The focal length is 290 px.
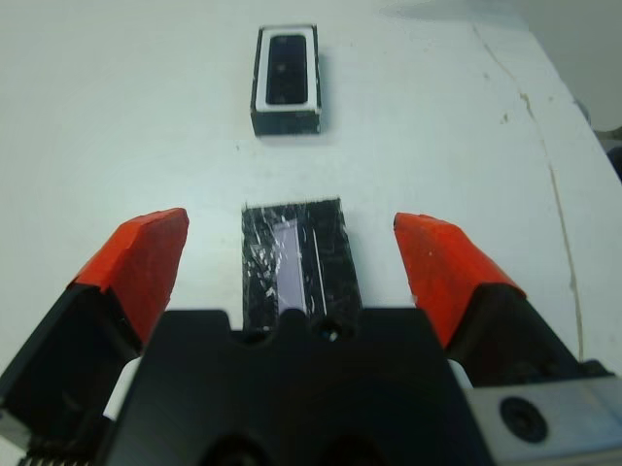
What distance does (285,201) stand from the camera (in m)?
0.184

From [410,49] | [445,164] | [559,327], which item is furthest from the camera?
[410,49]

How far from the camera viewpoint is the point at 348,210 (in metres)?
0.179

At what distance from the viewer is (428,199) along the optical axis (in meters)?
0.181

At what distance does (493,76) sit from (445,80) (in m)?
0.040

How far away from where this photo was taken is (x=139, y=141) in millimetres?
213

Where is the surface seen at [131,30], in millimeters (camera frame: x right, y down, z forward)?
(-158, -211, 284)

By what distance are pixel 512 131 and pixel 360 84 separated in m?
0.116

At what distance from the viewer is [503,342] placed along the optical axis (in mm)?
68

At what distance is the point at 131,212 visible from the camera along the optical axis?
18.4 cm

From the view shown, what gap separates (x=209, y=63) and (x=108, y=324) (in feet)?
0.829

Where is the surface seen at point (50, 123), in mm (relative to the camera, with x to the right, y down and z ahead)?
(-189, -94, 225)

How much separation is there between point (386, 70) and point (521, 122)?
4.30 inches

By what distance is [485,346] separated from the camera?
0.238 feet

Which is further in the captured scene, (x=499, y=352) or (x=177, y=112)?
(x=177, y=112)

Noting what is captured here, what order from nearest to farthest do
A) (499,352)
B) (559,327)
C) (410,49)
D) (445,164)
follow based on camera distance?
(499,352) → (559,327) → (445,164) → (410,49)

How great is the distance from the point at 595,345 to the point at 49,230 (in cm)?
30.8

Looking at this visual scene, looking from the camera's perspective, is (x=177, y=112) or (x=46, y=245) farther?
(x=177, y=112)

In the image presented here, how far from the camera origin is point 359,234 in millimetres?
171

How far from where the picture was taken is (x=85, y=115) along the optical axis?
8.99 inches

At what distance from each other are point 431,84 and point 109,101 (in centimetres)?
25.8

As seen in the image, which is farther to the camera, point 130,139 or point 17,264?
point 130,139

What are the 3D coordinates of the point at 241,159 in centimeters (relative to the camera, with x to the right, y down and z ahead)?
(-3.5, -5.8, 20.1)
